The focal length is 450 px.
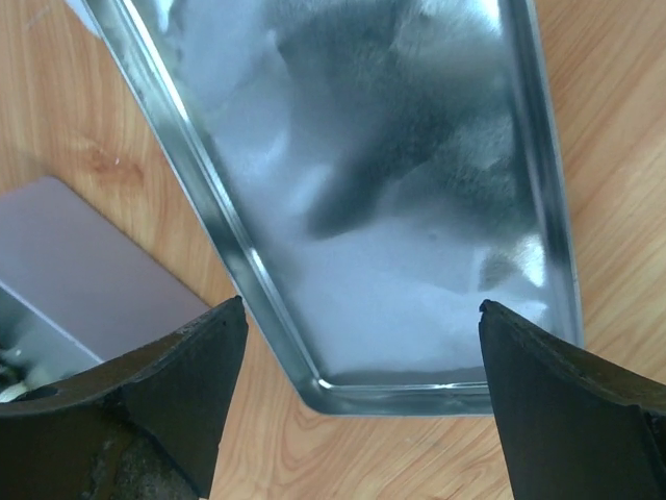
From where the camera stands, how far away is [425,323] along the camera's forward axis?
0.17m

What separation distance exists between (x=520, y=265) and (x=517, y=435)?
58 mm

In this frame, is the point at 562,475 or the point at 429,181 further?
the point at 429,181

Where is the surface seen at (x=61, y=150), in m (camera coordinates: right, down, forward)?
(-0.111, -0.041, 0.192)

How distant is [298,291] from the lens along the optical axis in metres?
0.19

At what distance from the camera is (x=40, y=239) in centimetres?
18.0

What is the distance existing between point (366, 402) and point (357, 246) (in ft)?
0.27

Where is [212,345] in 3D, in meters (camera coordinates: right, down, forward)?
(-0.030, 0.024, 0.116)

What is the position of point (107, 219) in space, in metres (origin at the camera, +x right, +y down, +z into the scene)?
(-0.098, -0.013, 0.203)

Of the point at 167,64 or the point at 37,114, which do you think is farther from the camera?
the point at 37,114

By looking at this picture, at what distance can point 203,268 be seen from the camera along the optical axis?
19.9cm

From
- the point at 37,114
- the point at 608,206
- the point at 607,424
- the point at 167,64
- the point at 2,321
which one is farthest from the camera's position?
the point at 2,321

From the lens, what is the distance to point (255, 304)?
0.19 m

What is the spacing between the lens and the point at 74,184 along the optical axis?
0.20 meters

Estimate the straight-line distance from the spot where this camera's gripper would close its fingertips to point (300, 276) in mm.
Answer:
41

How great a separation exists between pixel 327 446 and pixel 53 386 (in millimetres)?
181

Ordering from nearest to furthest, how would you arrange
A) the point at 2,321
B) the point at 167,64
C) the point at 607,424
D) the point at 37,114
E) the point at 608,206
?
1. the point at 607,424
2. the point at 608,206
3. the point at 167,64
4. the point at 37,114
5. the point at 2,321

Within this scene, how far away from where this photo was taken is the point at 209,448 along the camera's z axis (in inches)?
4.54

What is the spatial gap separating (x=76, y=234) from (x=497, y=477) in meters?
0.21

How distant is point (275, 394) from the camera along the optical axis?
0.23 meters

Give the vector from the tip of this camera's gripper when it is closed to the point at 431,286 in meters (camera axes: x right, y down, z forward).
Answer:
(0.026, -0.005, 0.013)

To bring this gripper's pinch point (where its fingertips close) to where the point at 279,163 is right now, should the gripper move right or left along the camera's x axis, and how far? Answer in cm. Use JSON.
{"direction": "left", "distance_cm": 2.8}

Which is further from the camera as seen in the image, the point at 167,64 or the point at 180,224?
the point at 180,224

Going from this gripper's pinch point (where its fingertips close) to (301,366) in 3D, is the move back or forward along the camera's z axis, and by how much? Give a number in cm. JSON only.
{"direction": "forward", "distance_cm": 5.8}

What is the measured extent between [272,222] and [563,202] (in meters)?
0.10

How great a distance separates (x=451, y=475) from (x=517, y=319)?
0.13 metres

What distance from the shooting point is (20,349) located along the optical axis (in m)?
0.29
